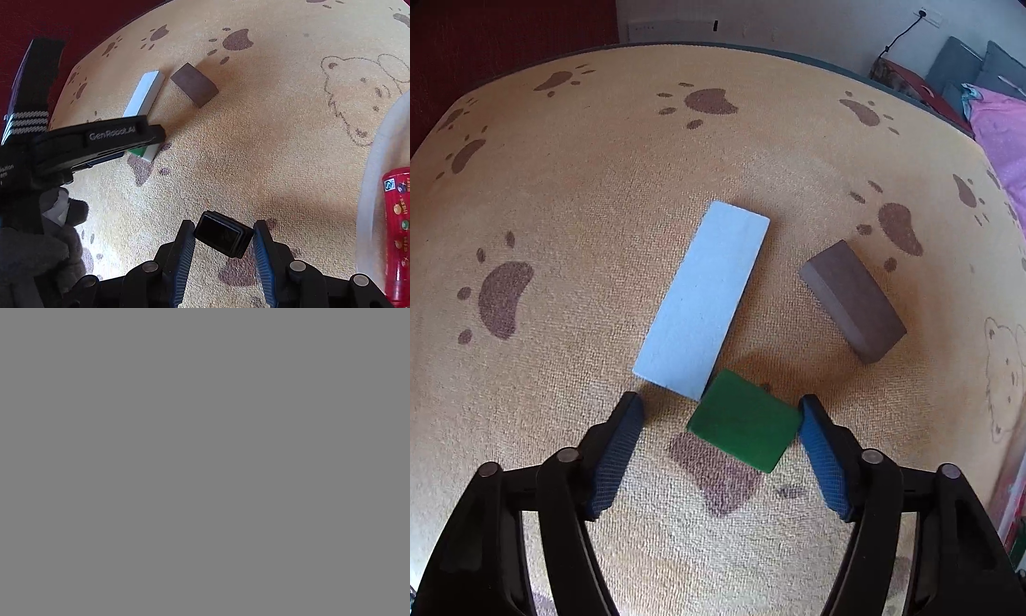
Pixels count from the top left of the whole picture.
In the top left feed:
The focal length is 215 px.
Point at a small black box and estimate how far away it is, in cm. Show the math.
Location: (224, 236)
Edges: (198, 221), (247, 246)
Size in the image = sqrt((247 - 198)**2 + (246 - 221)**2) = 55 px
Real size ~ 3.0 cm
Depth = focal length * real size / size in the image = 215 * 3.0 / 55 = 11.7 cm
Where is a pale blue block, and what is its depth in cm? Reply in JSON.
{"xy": [146, 92], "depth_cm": 23.1}
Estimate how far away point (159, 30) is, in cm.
30.3
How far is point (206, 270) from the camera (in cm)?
16.1
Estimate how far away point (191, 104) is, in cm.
21.7
